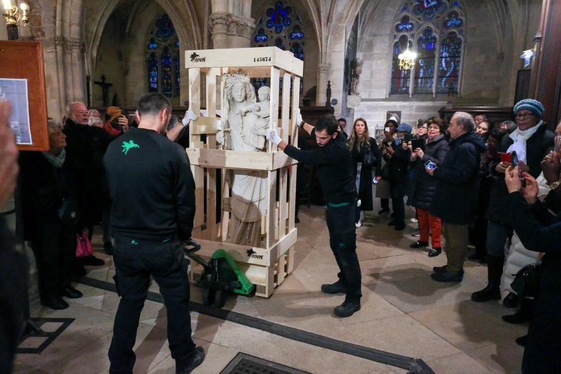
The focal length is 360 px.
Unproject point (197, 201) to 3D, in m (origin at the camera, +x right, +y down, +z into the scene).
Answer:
(-0.89, 0.16, 3.92)

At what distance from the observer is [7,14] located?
6.24 meters

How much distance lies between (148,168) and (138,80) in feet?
58.5

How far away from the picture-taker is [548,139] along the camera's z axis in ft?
11.0

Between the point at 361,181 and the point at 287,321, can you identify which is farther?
the point at 361,181

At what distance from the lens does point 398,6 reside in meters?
15.9

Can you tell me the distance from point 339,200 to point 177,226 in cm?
154

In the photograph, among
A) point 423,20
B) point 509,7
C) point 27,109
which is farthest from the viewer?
point 423,20

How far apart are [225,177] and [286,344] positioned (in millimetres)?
1868

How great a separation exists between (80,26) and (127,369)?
37.1 ft

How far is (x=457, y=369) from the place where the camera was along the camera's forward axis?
2.66 metres

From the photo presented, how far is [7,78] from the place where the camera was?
2660 millimetres

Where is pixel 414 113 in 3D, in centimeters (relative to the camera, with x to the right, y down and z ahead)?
(589, -324, 1603)

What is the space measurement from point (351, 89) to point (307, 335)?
1390cm

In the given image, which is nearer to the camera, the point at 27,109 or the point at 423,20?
the point at 27,109

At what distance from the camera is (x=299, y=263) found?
468 centimetres

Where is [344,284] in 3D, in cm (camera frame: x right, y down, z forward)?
(68, 103, 387)

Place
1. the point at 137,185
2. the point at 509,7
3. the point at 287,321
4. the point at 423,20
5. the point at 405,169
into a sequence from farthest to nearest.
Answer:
the point at 423,20 → the point at 509,7 → the point at 405,169 → the point at 287,321 → the point at 137,185

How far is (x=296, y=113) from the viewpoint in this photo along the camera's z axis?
12.8ft

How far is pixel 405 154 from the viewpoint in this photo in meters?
6.07

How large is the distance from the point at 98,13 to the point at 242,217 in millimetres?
15666

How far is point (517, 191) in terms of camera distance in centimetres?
215

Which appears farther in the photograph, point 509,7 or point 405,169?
point 509,7
